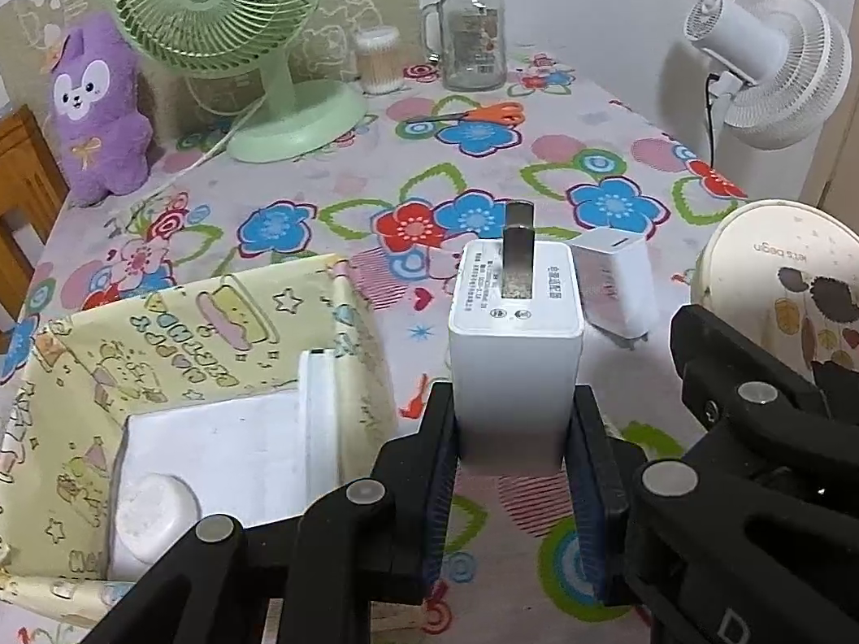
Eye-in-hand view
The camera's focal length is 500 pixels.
If the white charger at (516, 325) is struck on the side facing toward the purple plush, which way does it get knocked from the camera's view, right or left? right
If this photo were flipped vertically, top to bottom, would the white charger be on the left or right side of the purple plush? right
Assuming they are the same real size, which would fill less of this camera's frame, the white charger or the purple plush? the purple plush
Moving at the same steady speed straight from the camera, which could the gripper reach last, the white charger or the purple plush? the purple plush
If you cropped rows off the bottom of the photo one at a time, which of the white charger or the purple plush would disappear first? the white charger
